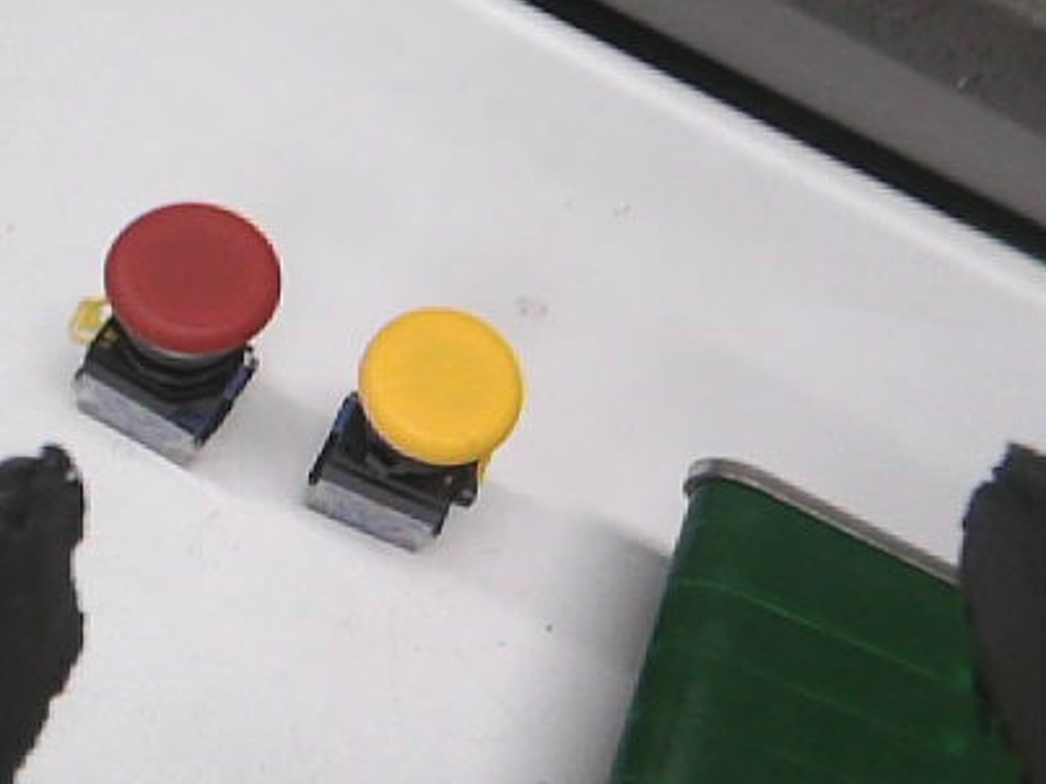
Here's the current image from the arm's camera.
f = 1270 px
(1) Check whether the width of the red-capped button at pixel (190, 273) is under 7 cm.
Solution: Yep.
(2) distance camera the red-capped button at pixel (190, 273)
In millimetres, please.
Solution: 283 mm.
